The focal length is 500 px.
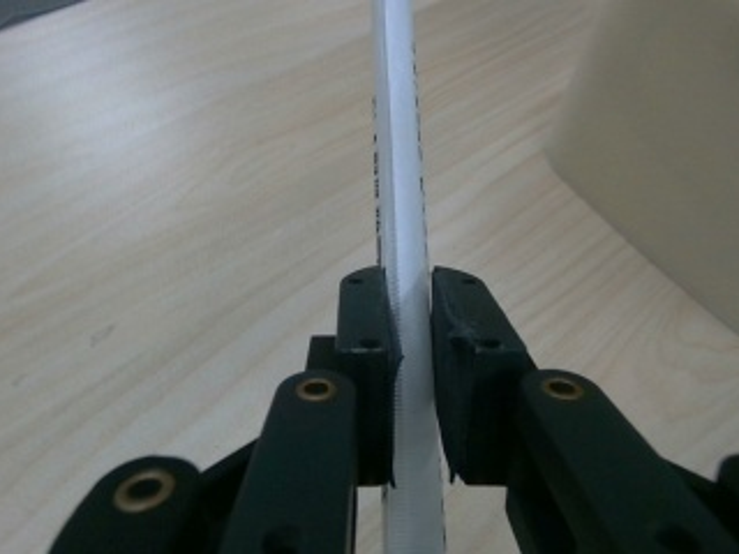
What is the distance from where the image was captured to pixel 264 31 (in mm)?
281

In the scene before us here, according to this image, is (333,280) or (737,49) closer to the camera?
(737,49)

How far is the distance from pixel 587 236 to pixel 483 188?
1.99 inches

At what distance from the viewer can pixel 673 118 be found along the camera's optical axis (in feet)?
0.561

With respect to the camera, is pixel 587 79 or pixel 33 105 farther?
pixel 33 105

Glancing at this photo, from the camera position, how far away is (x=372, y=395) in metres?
0.078

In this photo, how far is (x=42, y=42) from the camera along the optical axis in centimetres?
27.4

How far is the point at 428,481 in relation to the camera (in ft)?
0.275

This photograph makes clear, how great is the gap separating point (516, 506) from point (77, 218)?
8.58 inches

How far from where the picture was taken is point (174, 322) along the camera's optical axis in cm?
19.7

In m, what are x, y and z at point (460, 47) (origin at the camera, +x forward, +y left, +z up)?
(0.278, -0.051, 0.128)

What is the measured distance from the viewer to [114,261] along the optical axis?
209 mm

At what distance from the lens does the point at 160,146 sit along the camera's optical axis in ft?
0.786

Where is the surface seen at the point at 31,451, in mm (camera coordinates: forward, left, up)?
(173, 118, -61)

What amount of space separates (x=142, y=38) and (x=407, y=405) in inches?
10.91

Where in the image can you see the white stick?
(396, 174)

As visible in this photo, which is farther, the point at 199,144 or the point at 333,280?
the point at 199,144

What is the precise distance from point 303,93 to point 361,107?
0.031 metres
